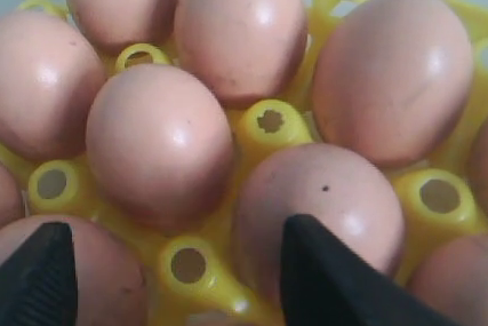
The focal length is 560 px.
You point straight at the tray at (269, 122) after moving 2.8cm right and 1.1cm up.
